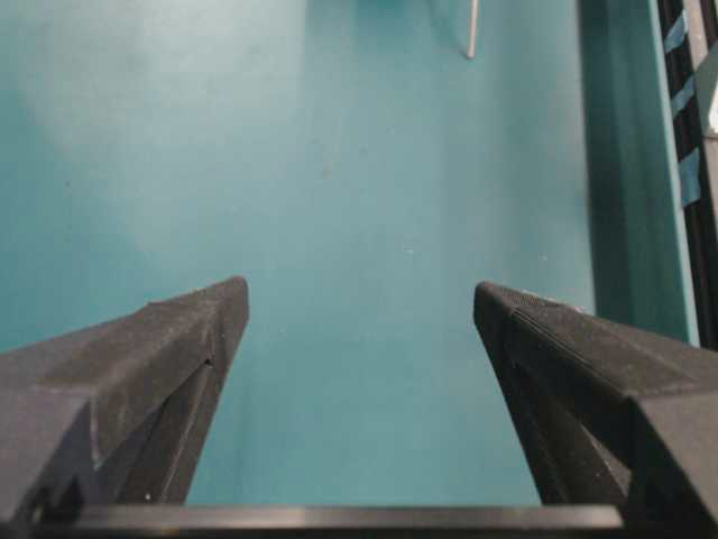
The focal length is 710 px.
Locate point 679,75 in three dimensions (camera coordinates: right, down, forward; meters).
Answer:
(0.126, -0.071, 0.268)

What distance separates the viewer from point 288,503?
0.225 meters

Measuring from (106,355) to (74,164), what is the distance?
0.186 m

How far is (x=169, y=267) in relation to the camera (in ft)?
0.835

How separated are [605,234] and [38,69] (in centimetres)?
23.2

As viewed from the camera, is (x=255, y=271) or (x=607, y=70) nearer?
(x=255, y=271)

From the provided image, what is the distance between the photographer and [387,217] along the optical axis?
0.267 metres

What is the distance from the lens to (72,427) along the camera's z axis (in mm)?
88

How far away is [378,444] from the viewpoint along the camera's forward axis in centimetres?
23.4

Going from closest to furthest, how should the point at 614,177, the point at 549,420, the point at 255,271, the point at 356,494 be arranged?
the point at 549,420 → the point at 356,494 → the point at 255,271 → the point at 614,177

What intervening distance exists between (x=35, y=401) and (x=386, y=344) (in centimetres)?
16.7

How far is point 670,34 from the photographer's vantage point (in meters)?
0.279

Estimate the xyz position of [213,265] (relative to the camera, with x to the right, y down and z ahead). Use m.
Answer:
(-0.048, 0.000, 0.256)

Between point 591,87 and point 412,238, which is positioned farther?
point 591,87

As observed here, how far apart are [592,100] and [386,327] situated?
13.2cm

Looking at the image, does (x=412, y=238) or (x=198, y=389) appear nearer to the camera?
(x=198, y=389)

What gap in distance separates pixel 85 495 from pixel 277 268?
0.171 metres

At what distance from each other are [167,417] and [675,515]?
0.088m

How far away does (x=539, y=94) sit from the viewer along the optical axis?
0.958ft

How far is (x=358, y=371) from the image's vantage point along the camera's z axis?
0.798 ft

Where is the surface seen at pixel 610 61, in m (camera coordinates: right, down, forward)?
(0.112, -0.086, 0.301)

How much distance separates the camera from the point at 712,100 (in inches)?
9.55

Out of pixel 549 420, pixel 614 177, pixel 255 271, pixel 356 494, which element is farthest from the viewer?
pixel 614 177
